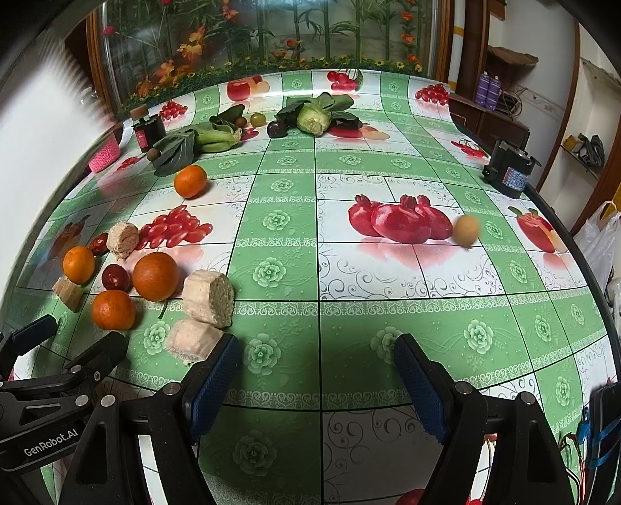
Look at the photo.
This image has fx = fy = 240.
point (287, 84) distance from lens:
40.8 cm
range to point (248, 304):
13.5 cm
3D distance between point (481, 331) and point (248, 304):
14.3 cm
camera-to-point (481, 331) distance:
11.6 cm
farther object (point (152, 225) | point (233, 74)):
Point (233, 74)
point (295, 189) distance from lens:
21.2 cm
point (287, 84) / point (482, 297) distance:
49.0 cm
